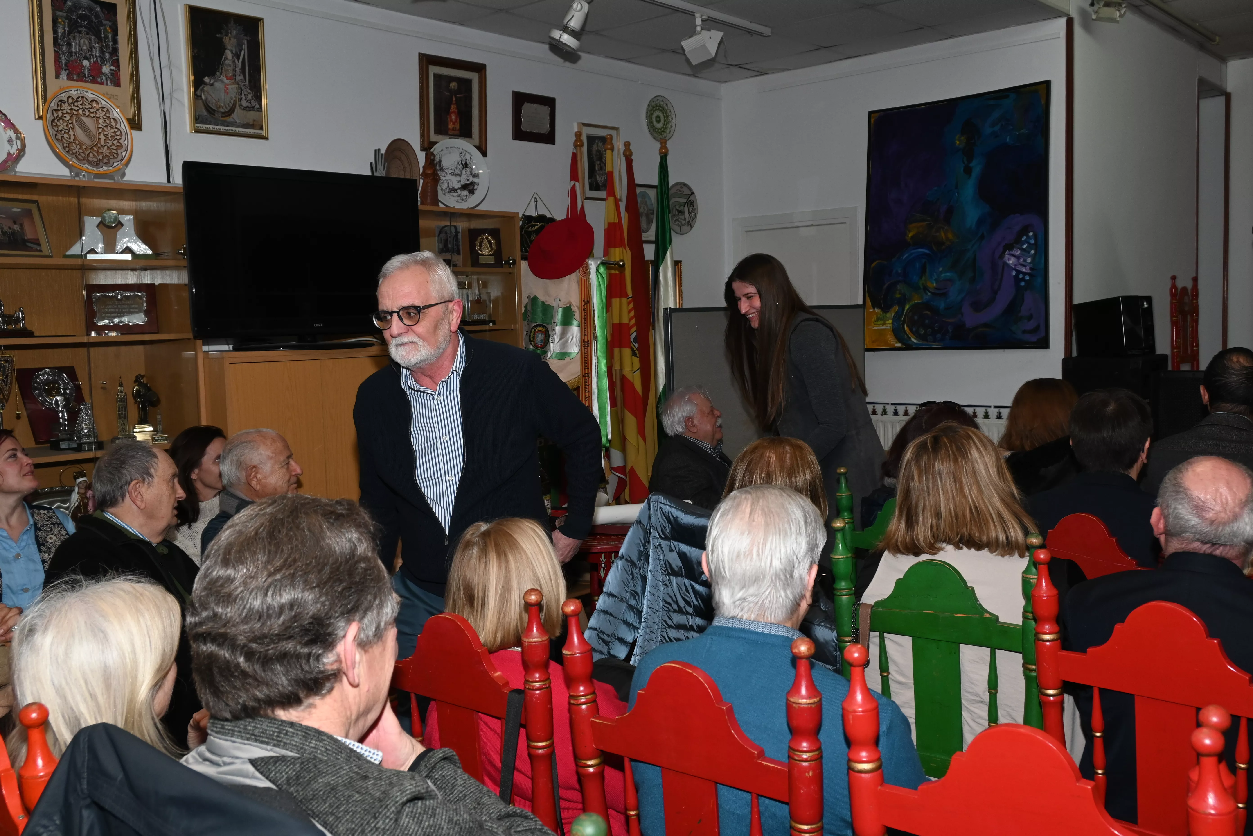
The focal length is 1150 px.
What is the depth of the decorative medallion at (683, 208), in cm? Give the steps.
Opposite edges: (682, 181), (682, 234)
True size ≈ 31.9 cm
Apparent size = 234 - 181 = 53 px
Distance = focal length × true size / apparent size = 1150 × 31.9 / 53 = 692.2 cm
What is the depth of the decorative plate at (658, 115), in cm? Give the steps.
Opposite edges: (658, 95), (658, 141)
True size ≈ 26.4 cm
Apparent size = 141 - 95 = 46 px
Distance = focal length × true size / apparent size = 1150 × 26.4 / 46 = 660.0 cm
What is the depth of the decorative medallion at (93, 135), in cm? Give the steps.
Opposite edges: (44, 131), (131, 131)
True size ≈ 30.3 cm
Apparent size = 131 - 44 = 87 px
Distance = focal length × true size / apparent size = 1150 × 30.3 / 87 = 400.5 cm
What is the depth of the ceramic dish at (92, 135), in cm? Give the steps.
Opposite edges: (44, 131), (131, 131)
True size ≈ 30.2 cm
Apparent size = 131 - 44 = 87 px
Distance = focal length × true size / apparent size = 1150 × 30.2 / 87 = 399.2 cm
